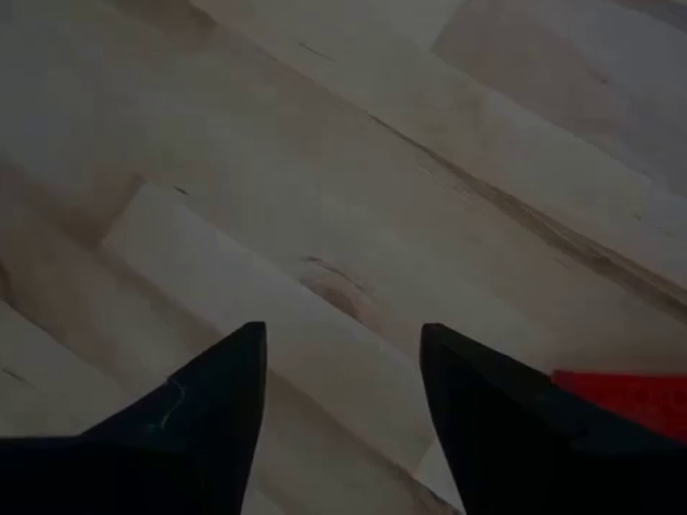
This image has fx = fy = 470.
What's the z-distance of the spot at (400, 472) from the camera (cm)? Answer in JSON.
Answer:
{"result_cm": 21.9}
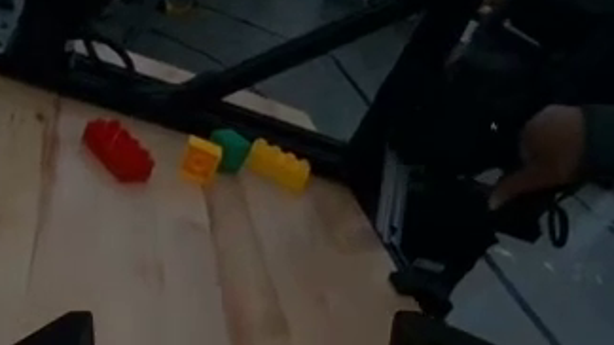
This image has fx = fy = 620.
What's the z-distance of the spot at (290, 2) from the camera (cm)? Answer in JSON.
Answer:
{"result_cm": 526.6}
